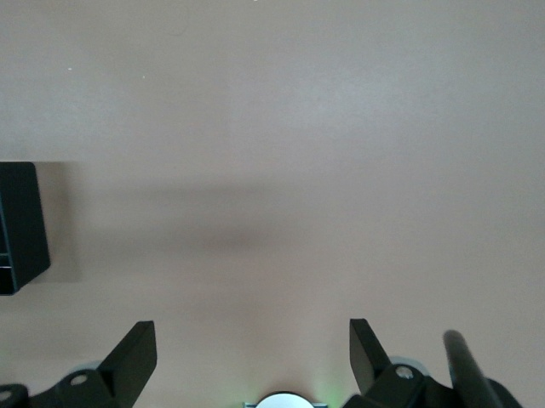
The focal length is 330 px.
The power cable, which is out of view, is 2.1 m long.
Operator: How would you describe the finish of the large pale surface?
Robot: Smooth and plain, with a slight sheen
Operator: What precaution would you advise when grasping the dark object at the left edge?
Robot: Reposition the camera to bring the whole object into view before attempting to grasp it.
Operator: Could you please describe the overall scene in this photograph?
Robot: The photograph shows a plain, pale surface with soft shadows and a faint sheen. A dark, angular object protrudes into view at the left edge. Black gripper parts and a bright white rounded shape appear along the bottom.
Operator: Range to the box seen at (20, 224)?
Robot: 59.5 cm
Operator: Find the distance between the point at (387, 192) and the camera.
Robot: 62.6 cm
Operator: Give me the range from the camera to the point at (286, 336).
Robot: 69.8 cm
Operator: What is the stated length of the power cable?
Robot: The stated length of the power cable is 2.1 m.
